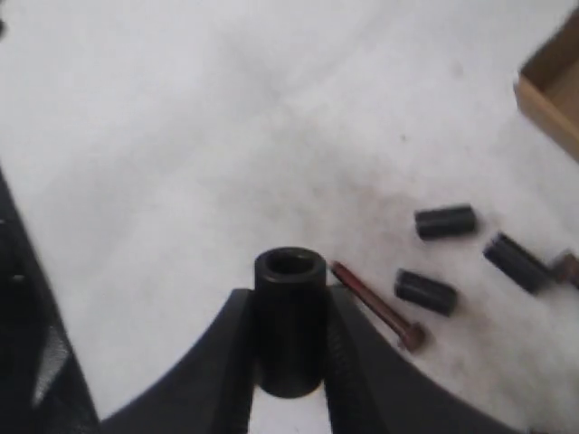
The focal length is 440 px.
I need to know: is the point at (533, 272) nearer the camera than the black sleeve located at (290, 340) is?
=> No
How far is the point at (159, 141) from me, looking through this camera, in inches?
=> About 16.6 in
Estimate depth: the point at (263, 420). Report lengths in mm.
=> About 326 mm
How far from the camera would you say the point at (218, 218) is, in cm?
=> About 37.7 cm
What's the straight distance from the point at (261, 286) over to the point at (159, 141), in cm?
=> About 34.7 cm
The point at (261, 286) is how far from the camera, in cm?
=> About 10.3 cm
